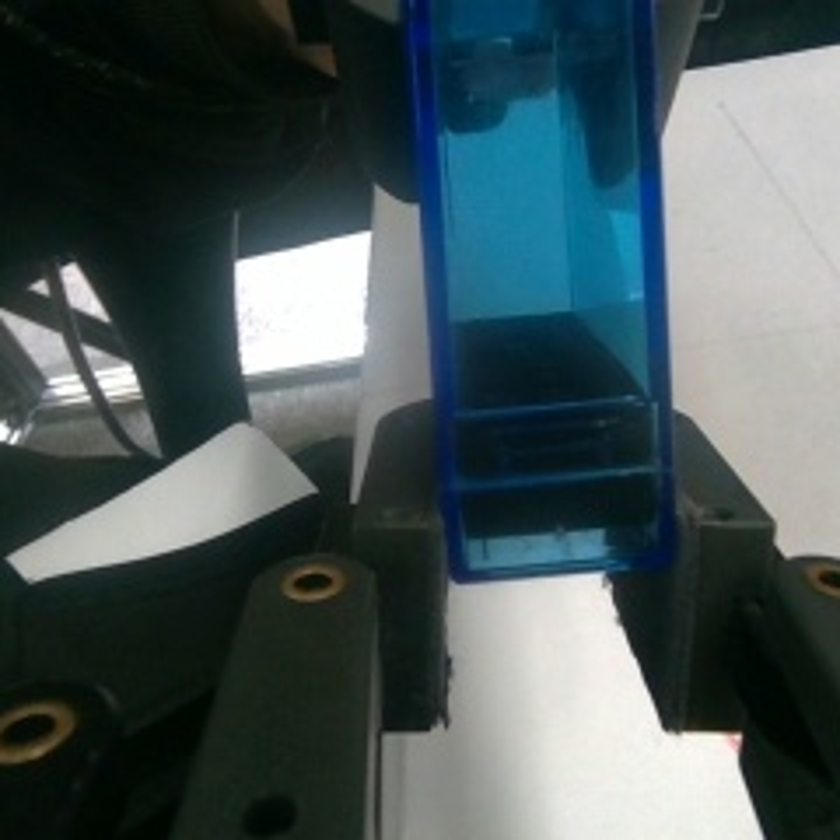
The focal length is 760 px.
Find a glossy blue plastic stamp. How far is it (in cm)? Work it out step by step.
Position in the image: (526, 253)
Edges: (429, 291), (663, 278)
Span in pixels = √((663 − 429)² + (291 − 278)²) = 234 px
Physical span ≈ 2.4 cm
Depth = focal length × physical span ÷ span in pixels = 760 × 2.4 ÷ 234 = 7.8 cm
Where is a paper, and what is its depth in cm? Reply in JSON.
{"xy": [232, 481], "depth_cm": 31.3}
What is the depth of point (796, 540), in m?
0.23
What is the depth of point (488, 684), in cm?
21.2
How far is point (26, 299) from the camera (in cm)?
131.4
